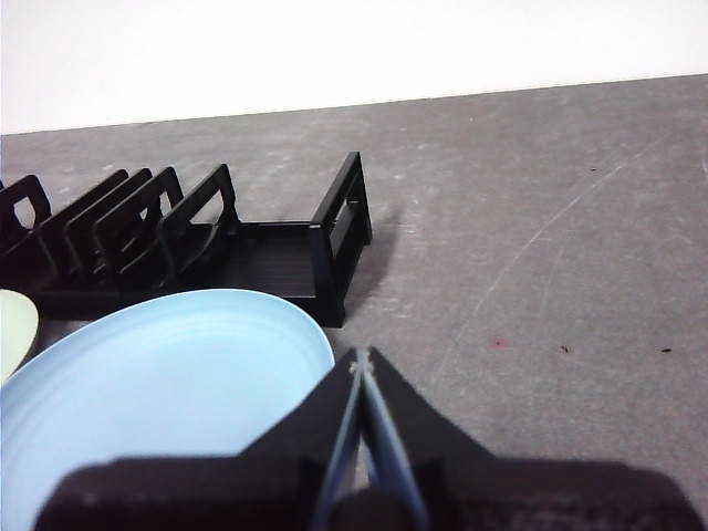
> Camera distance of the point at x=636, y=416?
24.7 centimeters
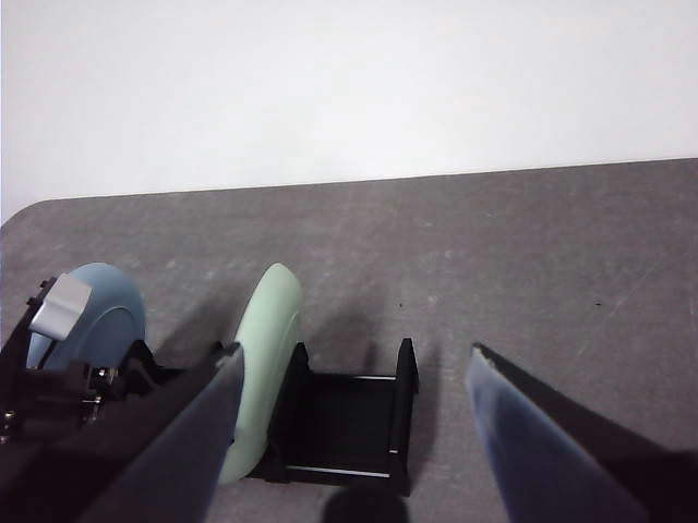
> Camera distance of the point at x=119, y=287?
49.8 centimeters
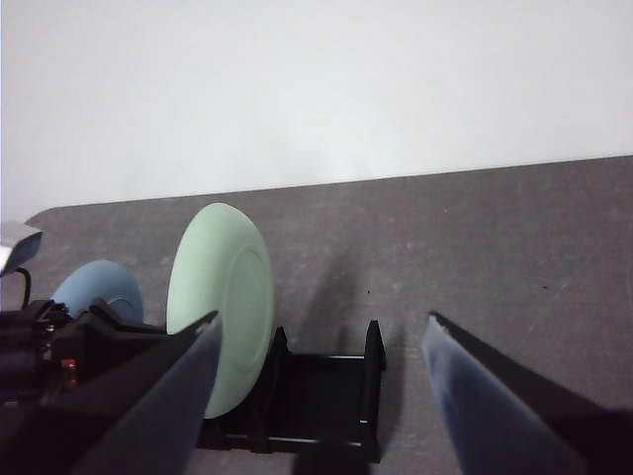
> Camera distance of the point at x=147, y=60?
78.6 centimeters
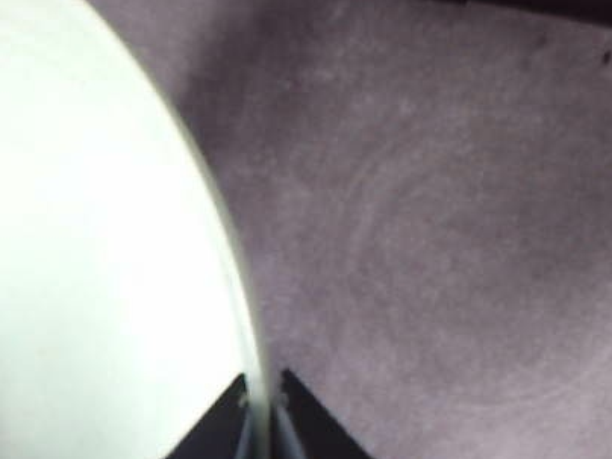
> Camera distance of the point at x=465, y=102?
28.5 centimeters
